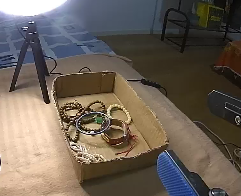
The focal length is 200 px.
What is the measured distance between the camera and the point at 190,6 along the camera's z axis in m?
2.125

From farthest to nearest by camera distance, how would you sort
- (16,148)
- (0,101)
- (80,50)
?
(80,50)
(0,101)
(16,148)

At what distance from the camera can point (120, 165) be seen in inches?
11.95

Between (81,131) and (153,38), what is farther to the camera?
(153,38)

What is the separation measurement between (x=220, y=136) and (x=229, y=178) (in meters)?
0.676

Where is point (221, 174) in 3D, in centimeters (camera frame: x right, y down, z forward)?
(22.8, 16.1, 36.9)

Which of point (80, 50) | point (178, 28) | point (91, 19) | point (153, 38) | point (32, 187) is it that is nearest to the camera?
point (32, 187)

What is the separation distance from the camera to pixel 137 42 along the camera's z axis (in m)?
1.942

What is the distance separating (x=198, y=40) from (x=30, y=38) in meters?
2.350

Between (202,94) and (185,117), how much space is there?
0.868m

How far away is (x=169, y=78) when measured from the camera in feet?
4.606

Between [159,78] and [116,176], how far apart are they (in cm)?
111.3

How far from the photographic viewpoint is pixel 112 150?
1.226 ft

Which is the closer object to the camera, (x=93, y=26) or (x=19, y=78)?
(x=19, y=78)

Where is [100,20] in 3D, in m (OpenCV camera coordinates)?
(-0.174, -0.783, 1.883)

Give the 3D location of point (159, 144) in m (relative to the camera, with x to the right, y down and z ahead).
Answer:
(0.077, 0.087, 0.366)

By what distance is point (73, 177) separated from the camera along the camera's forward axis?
1.034 ft

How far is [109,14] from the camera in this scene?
1.893 meters

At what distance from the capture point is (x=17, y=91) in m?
0.486

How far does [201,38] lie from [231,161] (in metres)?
2.024

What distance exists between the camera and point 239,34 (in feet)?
8.796

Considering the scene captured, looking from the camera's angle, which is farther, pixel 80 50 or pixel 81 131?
pixel 80 50

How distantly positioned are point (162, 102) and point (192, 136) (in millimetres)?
140
